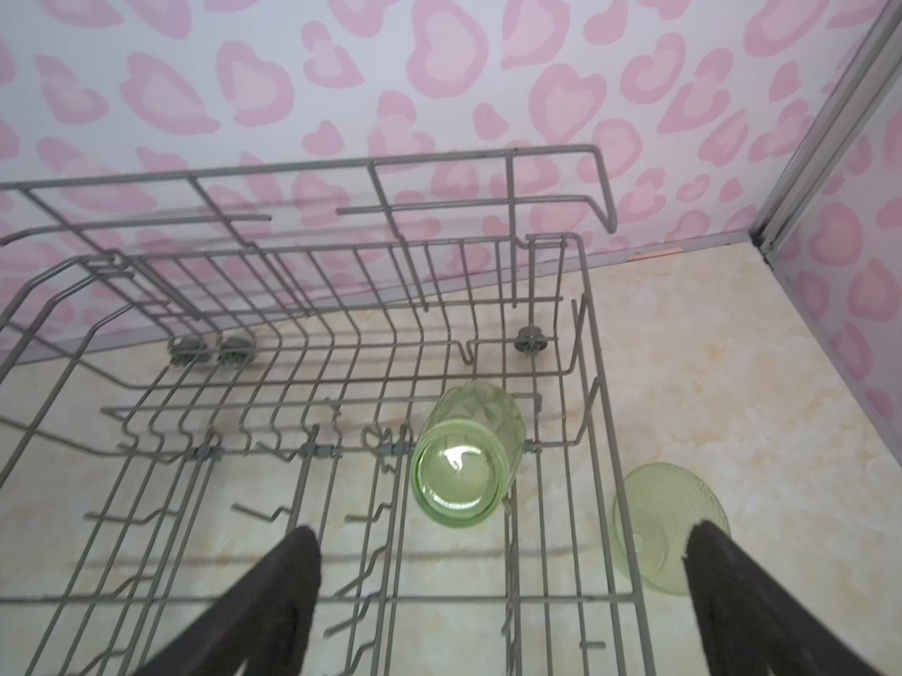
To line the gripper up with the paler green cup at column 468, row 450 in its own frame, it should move 0.7 in left and 3.9 in down.
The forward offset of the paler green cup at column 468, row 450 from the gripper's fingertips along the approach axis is 5.3 in.
